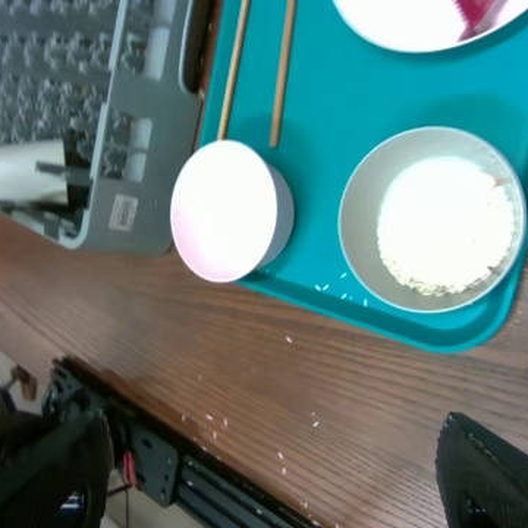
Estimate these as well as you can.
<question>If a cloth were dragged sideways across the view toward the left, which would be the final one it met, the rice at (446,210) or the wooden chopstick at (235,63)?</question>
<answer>The wooden chopstick</answer>
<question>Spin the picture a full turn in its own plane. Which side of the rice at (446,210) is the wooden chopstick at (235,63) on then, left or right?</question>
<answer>Left</answer>
